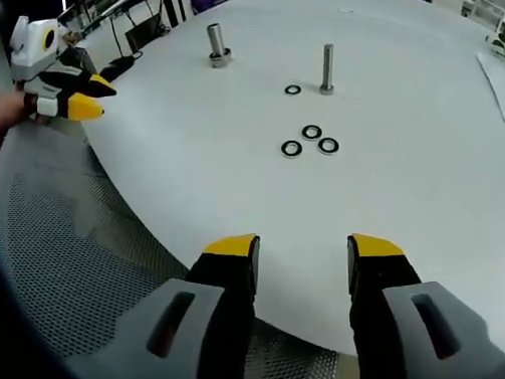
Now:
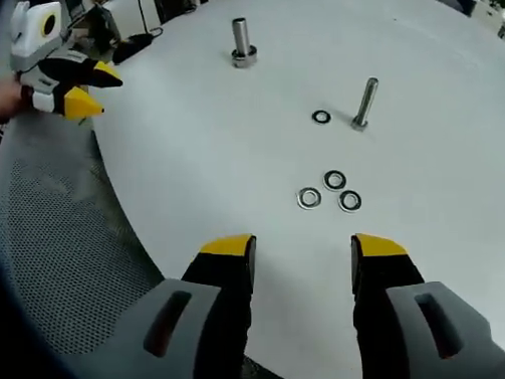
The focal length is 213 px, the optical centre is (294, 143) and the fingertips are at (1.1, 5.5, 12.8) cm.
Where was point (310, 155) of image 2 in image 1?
[287, 118]
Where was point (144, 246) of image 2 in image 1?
[151, 232]
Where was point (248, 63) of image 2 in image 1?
[224, 62]
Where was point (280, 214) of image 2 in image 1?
[269, 177]
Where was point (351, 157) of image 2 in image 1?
[323, 114]
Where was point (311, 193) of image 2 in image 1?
[292, 144]
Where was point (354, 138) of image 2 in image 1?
[325, 101]
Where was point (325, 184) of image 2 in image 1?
[304, 136]
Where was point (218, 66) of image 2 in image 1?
[198, 69]
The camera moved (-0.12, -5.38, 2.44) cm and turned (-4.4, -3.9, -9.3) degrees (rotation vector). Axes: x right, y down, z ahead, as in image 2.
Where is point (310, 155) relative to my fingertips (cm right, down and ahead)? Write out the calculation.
Same point in image 1: (287, 118)
Lens distortion: small
Corrected for the turn = (287, 118) rotated by (4.4, 3.9, 9.3) degrees = (307, 102)
Parallax in y = 102 - 155 = -53 px
Pixels from centre = 102 - 143 = -41 px
Depth = (focal length * move down - pixels from centre * move ahead) / parallax = (213 * (-5.38) - (-41) * 2.44) / (-53) = (-1145.94 - (-100.04)) / (-53) = -1045.9 / (-53) = 19.7 cm
Right of the camera = (x - centre x) * depth / focal length = (310 - 294) * 19.7 / 213 = 1.5 cm
Down from the camera = (y - centre y) * depth / focal length = (155 - 143) * 19.7 / 213 = 1.1 cm
From the fingertips = (right, down, depth) - fingertips = (1.5, 1.1, 19.7) - (1.1, 5.5, 12.8) = (0.4, -4.4, 6.9) cm
Would the fingertips close on that exact spot? no
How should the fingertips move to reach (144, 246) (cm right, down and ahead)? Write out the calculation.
Same point in image 1: (151, 232)
Lens distortion: too large to triangulate
Estimated depth ~ 14.0 cm
Right of the camera ~ -13.7 cm
Down from the camera ~ 9.4 cm
From the fingertips = (right, down, depth) - fingertips = (-13.7, 9.4, 14.0) - (1.1, 5.5, 12.8) = (-14.8, 3.9, 1.2) cm
Would the fingertips close on that exact spot? no
